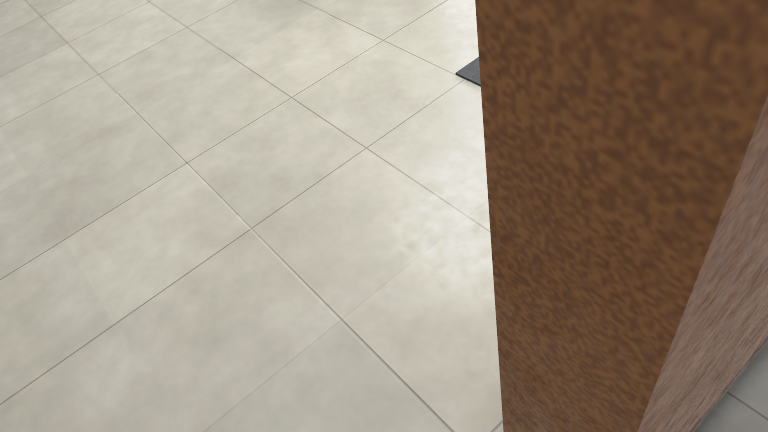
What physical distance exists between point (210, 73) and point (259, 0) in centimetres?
64.6

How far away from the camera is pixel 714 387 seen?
3.212ft

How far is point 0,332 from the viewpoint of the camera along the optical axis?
177.2cm

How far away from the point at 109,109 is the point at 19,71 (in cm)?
82.6

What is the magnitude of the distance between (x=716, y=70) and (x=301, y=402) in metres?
1.319

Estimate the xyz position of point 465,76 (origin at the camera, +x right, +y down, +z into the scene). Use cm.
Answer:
(31.6, -54.0, 220.0)

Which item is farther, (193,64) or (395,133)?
(193,64)

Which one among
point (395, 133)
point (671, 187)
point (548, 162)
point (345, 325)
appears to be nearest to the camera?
point (671, 187)

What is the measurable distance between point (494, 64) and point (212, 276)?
1505 millimetres

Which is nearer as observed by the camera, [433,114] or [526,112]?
[526,112]

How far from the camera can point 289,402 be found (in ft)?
4.723

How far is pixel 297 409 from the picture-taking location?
142.3 centimetres

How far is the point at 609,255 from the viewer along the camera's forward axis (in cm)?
45.9

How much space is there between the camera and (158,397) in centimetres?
151.8

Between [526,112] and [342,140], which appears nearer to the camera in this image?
[526,112]

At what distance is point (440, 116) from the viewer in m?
2.085

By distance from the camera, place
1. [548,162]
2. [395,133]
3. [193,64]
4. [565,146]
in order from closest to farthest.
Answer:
[565,146] → [548,162] → [395,133] → [193,64]

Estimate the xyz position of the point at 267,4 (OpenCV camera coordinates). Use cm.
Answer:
(-60.3, -109.5, 294.1)

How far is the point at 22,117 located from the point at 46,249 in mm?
985

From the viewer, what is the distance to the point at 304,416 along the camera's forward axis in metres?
1.408

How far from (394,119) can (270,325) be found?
0.919m

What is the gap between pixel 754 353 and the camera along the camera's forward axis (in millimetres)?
1223

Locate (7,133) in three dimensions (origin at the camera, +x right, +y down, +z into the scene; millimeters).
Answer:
(-1694, -371, 2556)
